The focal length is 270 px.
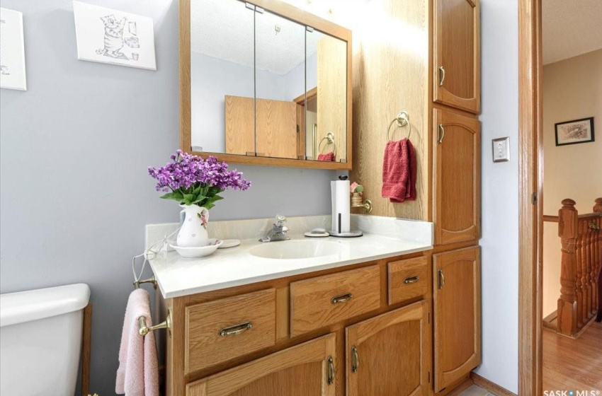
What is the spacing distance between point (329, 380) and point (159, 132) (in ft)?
3.80

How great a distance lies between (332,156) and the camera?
1565 mm

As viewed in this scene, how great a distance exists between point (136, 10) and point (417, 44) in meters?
1.25

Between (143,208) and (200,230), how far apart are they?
0.30 metres

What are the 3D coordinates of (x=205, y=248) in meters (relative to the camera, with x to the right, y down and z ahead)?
(-0.35, 0.18, 0.98)

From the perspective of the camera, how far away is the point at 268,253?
1249 millimetres

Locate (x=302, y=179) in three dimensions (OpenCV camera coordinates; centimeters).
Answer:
(1, -11, 154)

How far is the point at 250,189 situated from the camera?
1.37 metres

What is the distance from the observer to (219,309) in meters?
0.72

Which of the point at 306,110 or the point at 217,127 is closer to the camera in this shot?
the point at 217,127

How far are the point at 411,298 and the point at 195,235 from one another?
0.93 metres

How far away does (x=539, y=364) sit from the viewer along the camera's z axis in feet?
4.31

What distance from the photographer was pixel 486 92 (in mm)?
1487

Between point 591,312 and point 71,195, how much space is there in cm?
387

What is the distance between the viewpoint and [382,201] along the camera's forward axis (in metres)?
1.50

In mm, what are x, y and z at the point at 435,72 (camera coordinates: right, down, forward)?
(635, -592, 1277)

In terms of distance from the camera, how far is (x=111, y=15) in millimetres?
1056

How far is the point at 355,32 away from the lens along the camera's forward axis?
1668mm

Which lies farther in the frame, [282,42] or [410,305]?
[282,42]

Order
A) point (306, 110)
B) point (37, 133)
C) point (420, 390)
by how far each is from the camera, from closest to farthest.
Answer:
point (37, 133)
point (420, 390)
point (306, 110)

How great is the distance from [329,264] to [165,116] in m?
0.92

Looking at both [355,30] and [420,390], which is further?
[355,30]

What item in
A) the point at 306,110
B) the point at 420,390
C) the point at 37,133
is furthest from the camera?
the point at 306,110
